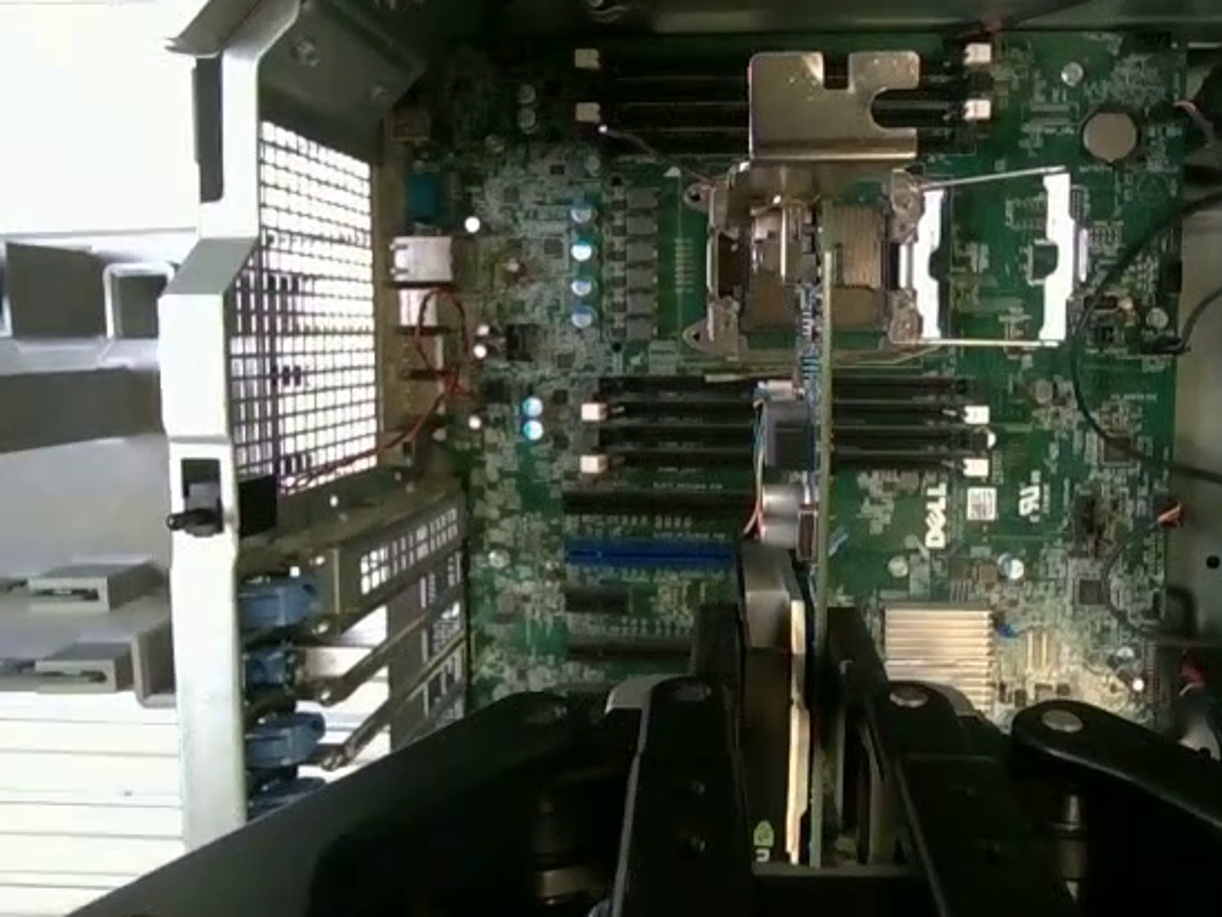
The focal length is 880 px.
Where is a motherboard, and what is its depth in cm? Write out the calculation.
Location: (632, 431)
Edge pixels: (450, 362), (1067, 378)
Apparent span = sqrt((1067 - 450)^2 + (378 - 362)^2) = 617 px
Actual span: about 24.6 cm
Distance = focal length * actual span / apparent span = 880 * 24.6 / 617 = 35.1 cm
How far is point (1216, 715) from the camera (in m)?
0.340
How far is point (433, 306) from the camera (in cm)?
33.0
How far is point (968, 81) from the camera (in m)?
0.327
